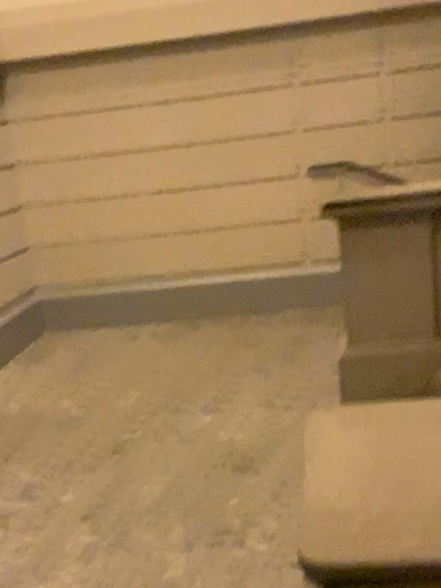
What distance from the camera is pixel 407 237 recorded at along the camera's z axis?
14.3ft

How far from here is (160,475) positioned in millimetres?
3768

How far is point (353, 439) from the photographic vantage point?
1.14 m

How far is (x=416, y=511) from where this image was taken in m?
0.94

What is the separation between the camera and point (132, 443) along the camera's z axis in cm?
417

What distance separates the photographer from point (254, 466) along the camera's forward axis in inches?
148

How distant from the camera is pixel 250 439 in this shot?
407 centimetres
